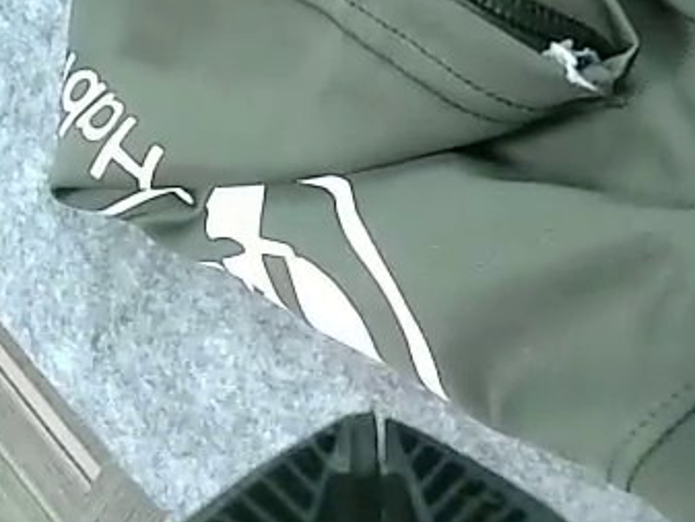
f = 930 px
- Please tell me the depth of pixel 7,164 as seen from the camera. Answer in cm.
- Approximately 30.2 centimetres
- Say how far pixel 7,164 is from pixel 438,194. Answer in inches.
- Approximately 6.5 inches
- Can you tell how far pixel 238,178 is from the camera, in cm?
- Approximately 22.3 centimetres
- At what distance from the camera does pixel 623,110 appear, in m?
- Approximately 0.190 metres
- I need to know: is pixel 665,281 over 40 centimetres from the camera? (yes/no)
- No
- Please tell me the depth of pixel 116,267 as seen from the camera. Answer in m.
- Approximately 0.274 metres
